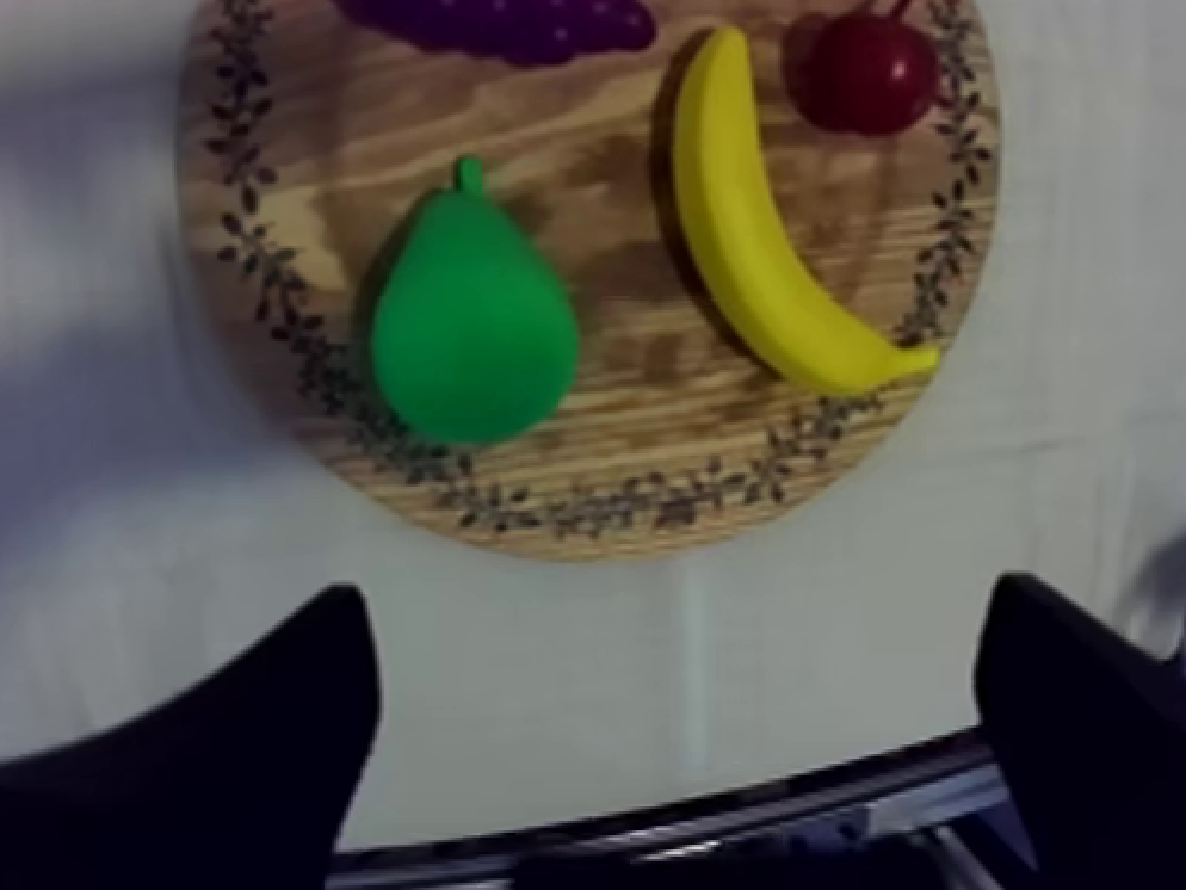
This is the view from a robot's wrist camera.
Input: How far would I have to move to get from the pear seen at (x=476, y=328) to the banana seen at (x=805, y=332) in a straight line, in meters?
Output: About 0.130 m, straight-line.
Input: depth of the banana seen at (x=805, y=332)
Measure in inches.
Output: 14.0 in from the camera.
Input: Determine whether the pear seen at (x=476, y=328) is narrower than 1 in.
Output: No
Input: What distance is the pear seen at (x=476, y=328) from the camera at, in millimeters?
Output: The camera is 299 mm from the pear seen at (x=476, y=328).
